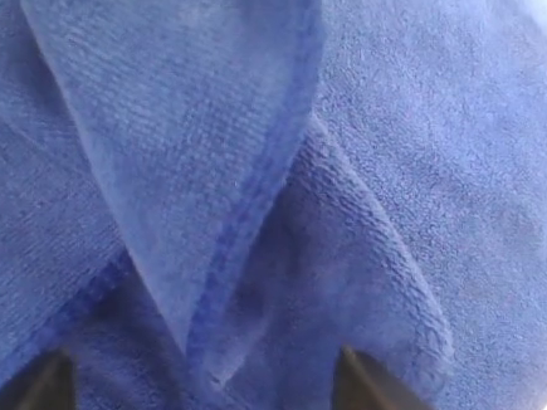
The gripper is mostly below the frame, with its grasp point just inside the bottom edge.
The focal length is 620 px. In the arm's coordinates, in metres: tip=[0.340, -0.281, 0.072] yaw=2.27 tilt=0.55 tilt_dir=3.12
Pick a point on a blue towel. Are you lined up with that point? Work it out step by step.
Blue towel: at (87, 199)
Where the gripper would land: (147, 365)
Error right in the picture ≈ -0.016 m
Error up in the picture ≈ 0.041 m
Picture right, in the arm's axes = (cos(yaw), sin(yaw)) = (cos(2.27), sin(2.27)) = (-0.644, 0.765)
Picture up, in the arm's axes = (-sin(yaw), cos(yaw)) = (-0.765, -0.644)
Move = error right · picture right + error up · picture up = -0.016 · (-0.644, 0.765) + 0.041 · (-0.765, -0.644) = (-0.021, -0.039) m
New position = tip + move = (0.340, -0.281) + (-0.021, -0.039) = (0.319, -0.320) m
Distance to move = √((-0.021)² + (-0.039)²) = 0.044 m
Lined up (within 0.02 m)? 0.044 ≥ 0.02, so no
